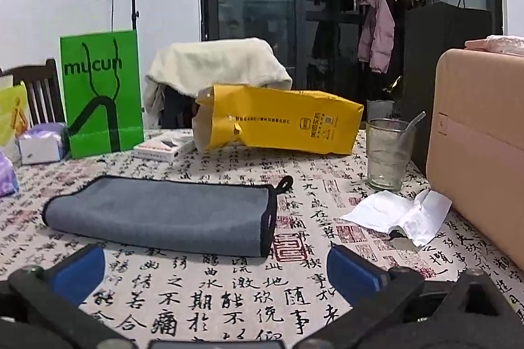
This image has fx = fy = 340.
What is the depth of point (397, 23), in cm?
267.2
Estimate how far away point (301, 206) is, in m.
0.47
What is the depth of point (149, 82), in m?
1.53
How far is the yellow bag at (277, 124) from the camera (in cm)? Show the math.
Actual span: about 10.8 cm
Endpoints: (277, 148), (278, 89)
Span in pixels = sqrt((278 - 277)^2 + (148 - 89)^2) = 59 px
Distance = focal length * actual span / span in pixels = 340 * 10.8 / 59 = 62.2 cm
